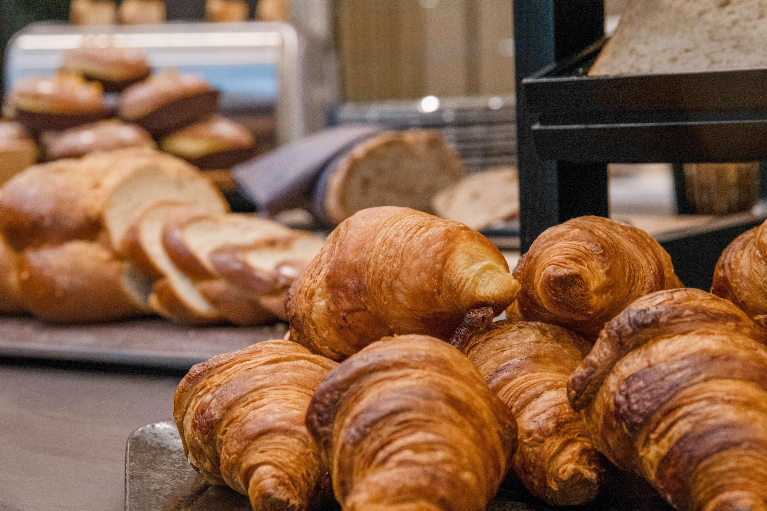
the croissant seen at x=393, y=280 observed depth ... 0.624m
viewer distance to the blurred pastry seen at x=95, y=139 ... 1.174m
the slice of bread seen at x=391, y=173 depth (from camera) ... 1.180m
